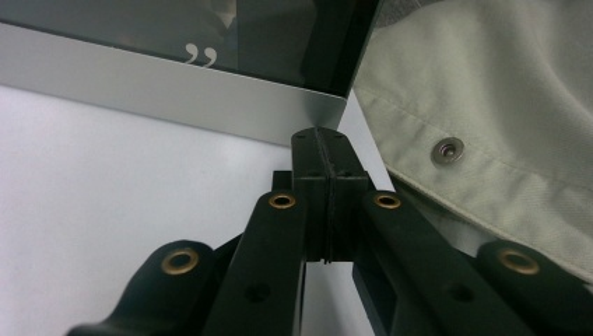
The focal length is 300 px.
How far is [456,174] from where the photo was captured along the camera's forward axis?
16.3 centimetres

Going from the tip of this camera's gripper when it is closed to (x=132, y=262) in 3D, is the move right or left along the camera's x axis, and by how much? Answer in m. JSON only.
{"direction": "left", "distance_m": 0.061}

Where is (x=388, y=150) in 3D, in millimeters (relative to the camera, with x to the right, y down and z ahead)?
(55, -11, 183)

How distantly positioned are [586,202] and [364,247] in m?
0.127

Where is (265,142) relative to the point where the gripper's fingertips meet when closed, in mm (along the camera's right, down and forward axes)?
(-19, -7, 32)

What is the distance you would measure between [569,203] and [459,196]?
45mm

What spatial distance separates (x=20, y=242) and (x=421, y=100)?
0.675ft

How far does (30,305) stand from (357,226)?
104mm

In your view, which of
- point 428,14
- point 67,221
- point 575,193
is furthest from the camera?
point 428,14

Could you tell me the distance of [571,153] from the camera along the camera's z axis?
0.144 metres

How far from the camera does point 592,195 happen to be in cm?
13.5

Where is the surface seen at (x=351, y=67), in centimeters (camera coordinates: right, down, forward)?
(2.4, -4.3, 13.0)

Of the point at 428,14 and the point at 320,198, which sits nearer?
the point at 320,198

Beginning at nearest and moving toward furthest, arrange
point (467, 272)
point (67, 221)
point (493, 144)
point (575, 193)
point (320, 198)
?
point (467, 272) < point (320, 198) < point (67, 221) < point (575, 193) < point (493, 144)

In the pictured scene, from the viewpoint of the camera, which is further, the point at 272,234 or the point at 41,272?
the point at 41,272

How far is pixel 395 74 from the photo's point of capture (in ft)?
0.679

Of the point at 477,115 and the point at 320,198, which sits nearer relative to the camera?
the point at 320,198

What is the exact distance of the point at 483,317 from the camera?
4.4 centimetres

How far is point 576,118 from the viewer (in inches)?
5.86

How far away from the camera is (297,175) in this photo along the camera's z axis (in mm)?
82

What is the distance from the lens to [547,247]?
13.3 centimetres

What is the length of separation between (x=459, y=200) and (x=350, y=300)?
0.293 ft

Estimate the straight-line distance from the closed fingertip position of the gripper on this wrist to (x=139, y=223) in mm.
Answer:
67

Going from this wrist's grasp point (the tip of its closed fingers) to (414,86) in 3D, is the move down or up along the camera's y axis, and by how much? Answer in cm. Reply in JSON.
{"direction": "up", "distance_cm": 4.9}

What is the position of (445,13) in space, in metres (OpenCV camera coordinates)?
(0.112, -0.117, 0.227)

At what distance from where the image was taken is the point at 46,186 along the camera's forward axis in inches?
4.43

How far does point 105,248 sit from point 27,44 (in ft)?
0.310
